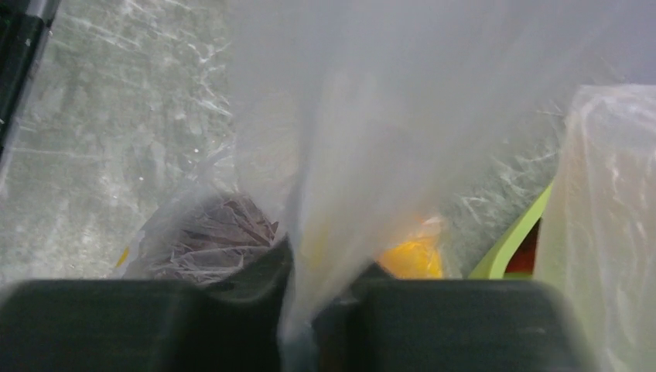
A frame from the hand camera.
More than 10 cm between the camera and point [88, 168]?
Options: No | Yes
Yes
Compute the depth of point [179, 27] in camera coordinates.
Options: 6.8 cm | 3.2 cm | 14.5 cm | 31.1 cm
31.1 cm
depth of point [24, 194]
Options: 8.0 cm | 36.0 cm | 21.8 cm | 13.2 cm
21.8 cm
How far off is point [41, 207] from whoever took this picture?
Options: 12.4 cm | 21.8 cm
21.8 cm
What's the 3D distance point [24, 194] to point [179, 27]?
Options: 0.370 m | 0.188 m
0.188 m
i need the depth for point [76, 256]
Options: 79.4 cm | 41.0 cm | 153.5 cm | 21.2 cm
21.2 cm
